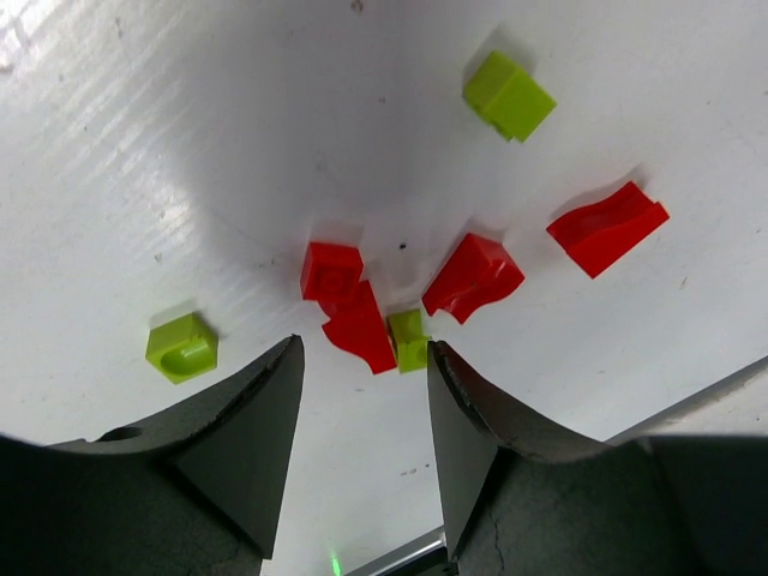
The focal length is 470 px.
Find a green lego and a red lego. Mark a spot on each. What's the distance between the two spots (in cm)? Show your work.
Green lego: at (505, 96), depth ≈ 11.6 cm
Red lego: at (598, 233), depth ≈ 15.3 cm
Gap across the image ≈ 5.0 cm
Depth gap = 15.3 - 11.6 = 3.7 cm
Straight-line distance = √(gap across the image² + depth gap²) = √(5.0² + 3.7²) = 6.2 cm
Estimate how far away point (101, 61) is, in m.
0.10
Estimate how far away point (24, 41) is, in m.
0.10
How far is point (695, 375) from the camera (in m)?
0.26
